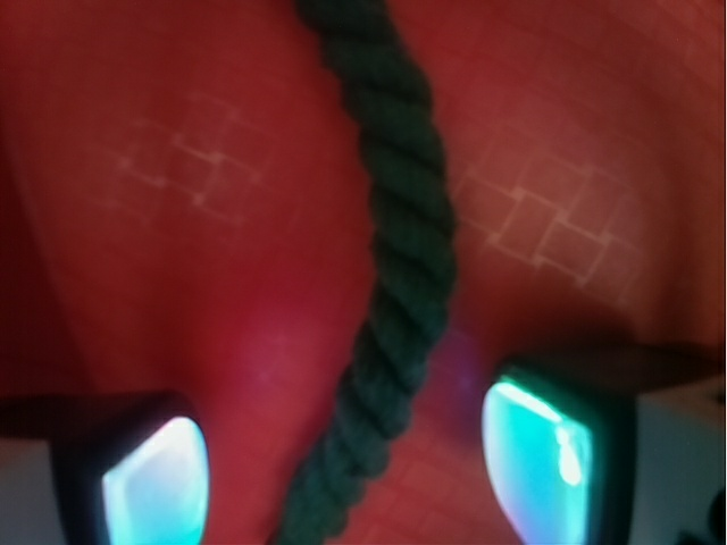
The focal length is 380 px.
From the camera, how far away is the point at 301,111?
0.071 meters

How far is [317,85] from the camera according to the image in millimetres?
70

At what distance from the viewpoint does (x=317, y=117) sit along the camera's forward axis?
7.1cm

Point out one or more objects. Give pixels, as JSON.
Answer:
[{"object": "rope", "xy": [398, 285]}]

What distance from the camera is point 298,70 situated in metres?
0.070

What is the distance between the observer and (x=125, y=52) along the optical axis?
0.068m

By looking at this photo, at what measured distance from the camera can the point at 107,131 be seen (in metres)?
0.072

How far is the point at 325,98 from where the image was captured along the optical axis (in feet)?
0.231
